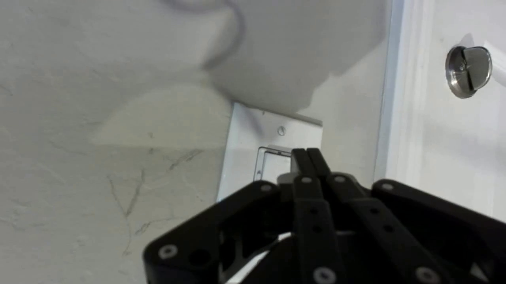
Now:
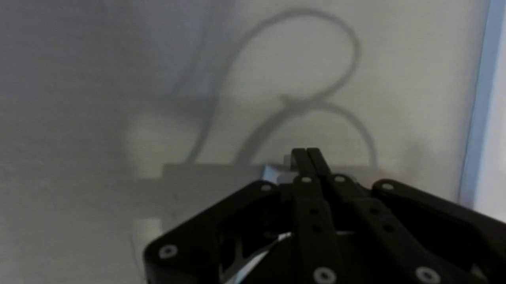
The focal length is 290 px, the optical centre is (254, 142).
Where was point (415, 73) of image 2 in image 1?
[347, 21]
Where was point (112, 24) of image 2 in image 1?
out of view
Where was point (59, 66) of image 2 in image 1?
out of view
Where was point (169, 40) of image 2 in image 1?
out of view
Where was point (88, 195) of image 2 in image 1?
[53, 135]
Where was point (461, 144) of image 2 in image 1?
[380, 82]
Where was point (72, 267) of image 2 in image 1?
[45, 212]
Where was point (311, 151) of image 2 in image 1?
on the gripper
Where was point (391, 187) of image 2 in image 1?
on the gripper
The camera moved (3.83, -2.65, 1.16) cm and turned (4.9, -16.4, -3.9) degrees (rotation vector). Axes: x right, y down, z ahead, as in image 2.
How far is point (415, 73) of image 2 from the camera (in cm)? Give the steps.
Match in image 1: (347, 21)
Lens distortion: small
Corrected for the turn = (347, 21) rotated by (-4.9, 16.4, 3.9) degrees = (454, 44)
Disparity in x = 454 - 415 = 39 px
Pixels from centre = 454 - 254 = 200 px
Depth = (focal length * move right - pixels from centre * move ahead) / disparity = (290 * 3.83 - 200 * 1.16) / 39 = (1110.7 - 232) / 39 = 878.7 / 39 = 22.5 cm
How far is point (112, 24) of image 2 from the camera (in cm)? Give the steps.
Match in image 1: out of view, so can't triangulate
Estimated depth ≈ 18.8 cm
